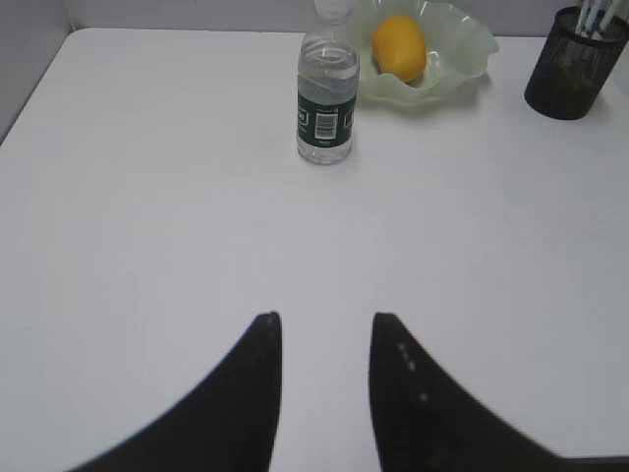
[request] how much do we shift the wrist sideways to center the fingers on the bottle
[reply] Right by 8 millimetres
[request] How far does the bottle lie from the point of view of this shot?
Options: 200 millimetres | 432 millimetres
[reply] 432 millimetres
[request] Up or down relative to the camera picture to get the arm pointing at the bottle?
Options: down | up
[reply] up
